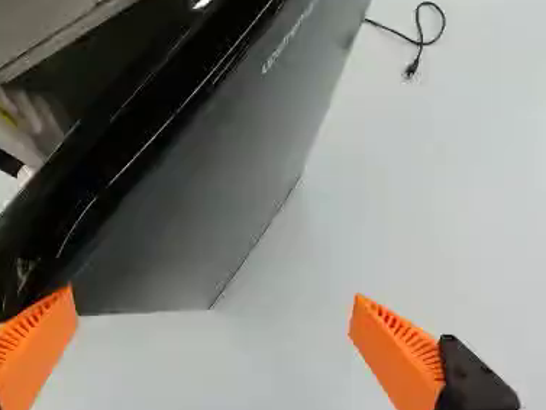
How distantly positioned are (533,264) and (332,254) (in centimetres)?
51.5

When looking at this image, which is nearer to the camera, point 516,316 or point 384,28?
point 516,316

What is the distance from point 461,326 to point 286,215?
519 mm

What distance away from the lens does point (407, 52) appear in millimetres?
1173

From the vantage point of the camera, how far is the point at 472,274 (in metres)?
0.982

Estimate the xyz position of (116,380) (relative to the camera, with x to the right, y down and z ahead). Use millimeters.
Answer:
(-375, 426, 766)

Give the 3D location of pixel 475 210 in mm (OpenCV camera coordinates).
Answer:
(541, 21, 1036)

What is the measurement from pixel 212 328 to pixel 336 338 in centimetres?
31.8

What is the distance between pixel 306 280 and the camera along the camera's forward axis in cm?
93.0

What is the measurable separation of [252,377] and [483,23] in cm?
126.4

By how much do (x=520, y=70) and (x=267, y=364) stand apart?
1.134 m

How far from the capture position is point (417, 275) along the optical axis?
0.970m

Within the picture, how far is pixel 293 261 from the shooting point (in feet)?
3.078

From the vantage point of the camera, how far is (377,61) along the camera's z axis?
115.8 cm

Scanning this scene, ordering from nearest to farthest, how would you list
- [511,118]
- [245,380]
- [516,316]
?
[245,380] → [516,316] → [511,118]

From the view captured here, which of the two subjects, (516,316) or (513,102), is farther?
(513,102)

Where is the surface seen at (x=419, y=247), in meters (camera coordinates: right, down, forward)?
(0.385, 0.117, 0.994)

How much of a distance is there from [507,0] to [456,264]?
2.897ft

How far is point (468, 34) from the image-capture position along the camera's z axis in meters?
1.204

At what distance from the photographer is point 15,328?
0.415 ft

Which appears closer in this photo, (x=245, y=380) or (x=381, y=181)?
(x=245, y=380)

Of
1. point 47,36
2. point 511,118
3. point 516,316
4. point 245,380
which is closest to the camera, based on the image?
point 47,36

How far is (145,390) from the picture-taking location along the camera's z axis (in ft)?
2.524
